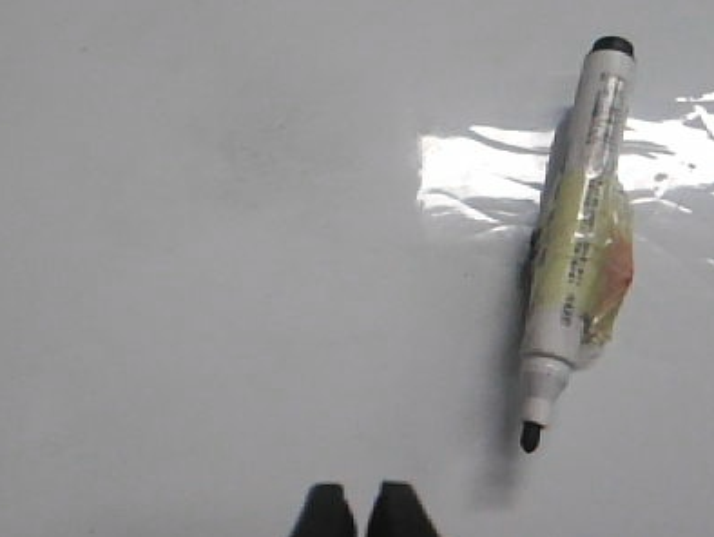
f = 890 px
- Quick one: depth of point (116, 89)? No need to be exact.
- It's 30cm away.
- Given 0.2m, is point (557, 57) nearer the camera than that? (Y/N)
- N.
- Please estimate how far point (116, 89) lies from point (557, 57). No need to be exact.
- Close to 15cm.
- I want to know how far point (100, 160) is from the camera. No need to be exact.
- 29cm from the camera.
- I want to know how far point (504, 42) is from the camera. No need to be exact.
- Approximately 31cm.
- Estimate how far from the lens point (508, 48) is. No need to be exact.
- 31cm.
